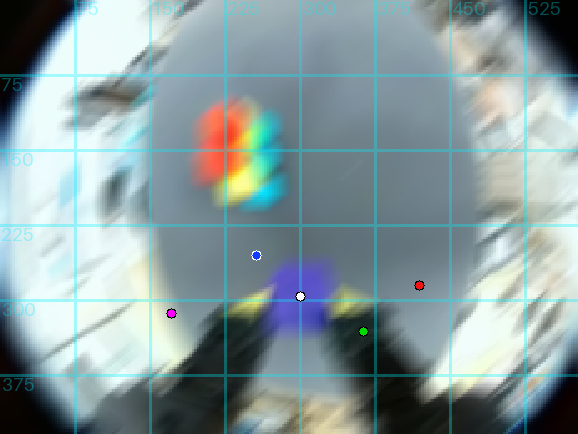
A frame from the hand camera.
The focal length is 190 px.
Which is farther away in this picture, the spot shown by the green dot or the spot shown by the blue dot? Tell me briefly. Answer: The spot shown by the blue dot is the more distant one.
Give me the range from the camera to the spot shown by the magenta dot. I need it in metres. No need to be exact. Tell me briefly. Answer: I'd say 0.39 m.
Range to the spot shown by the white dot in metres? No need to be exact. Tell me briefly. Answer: It's roughly 0.10 m from the lens.
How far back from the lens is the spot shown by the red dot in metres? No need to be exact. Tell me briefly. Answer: The camera is 0.23 m from the spot shown by the red dot.
